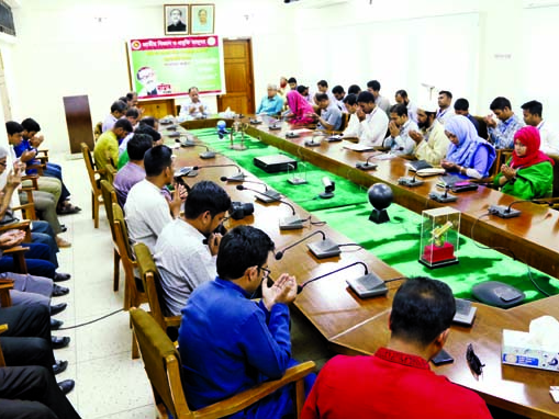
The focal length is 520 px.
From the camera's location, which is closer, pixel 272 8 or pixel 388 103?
pixel 388 103

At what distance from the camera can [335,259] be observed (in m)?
2.38

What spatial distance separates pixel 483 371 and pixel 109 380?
1.88 m

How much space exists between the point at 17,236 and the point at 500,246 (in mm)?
2602

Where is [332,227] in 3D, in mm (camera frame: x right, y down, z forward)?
(297, 102, 2913)

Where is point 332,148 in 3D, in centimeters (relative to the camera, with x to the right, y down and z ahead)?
(50, -58, 489)

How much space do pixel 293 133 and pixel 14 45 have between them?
5.82 m

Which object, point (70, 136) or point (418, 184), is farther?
point (70, 136)

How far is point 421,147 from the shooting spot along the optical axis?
4.72 metres

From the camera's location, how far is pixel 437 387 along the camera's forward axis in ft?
3.76

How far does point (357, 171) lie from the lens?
3986 mm

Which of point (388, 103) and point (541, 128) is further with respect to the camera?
point (388, 103)

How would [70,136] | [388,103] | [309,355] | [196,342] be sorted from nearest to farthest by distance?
[196,342], [309,355], [388,103], [70,136]

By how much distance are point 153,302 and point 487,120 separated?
4544 millimetres

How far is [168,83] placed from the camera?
983 centimetres

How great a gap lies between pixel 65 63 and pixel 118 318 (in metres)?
7.23

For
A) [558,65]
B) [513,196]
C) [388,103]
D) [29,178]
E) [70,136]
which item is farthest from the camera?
[70,136]

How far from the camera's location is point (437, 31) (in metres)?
6.65

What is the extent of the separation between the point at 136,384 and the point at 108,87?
7.91 metres

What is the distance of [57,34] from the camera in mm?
8942

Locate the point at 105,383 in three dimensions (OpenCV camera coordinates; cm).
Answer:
(-88, 88, 261)

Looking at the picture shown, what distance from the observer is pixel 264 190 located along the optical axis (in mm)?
3586

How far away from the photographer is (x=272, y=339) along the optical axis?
1.61 m
